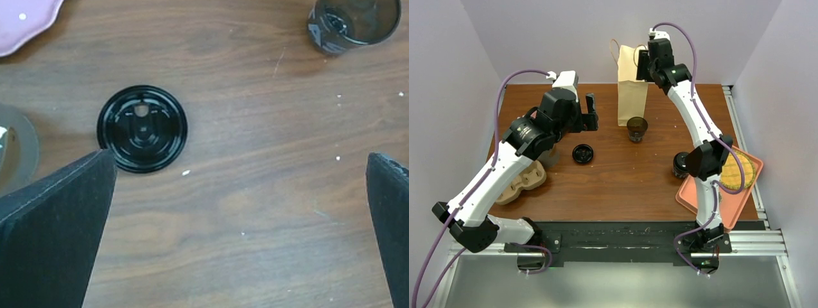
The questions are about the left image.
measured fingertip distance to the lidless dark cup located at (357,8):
0.41 m
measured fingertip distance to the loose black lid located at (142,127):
0.33 m
